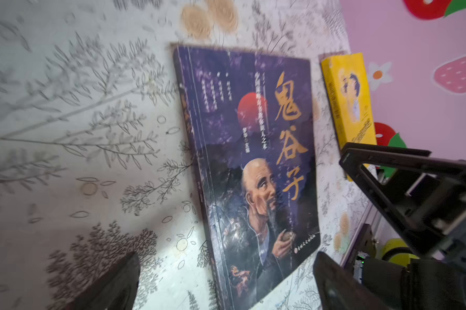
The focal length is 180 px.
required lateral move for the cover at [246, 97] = right
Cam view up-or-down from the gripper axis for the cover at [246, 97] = up
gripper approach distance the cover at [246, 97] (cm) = 11.1
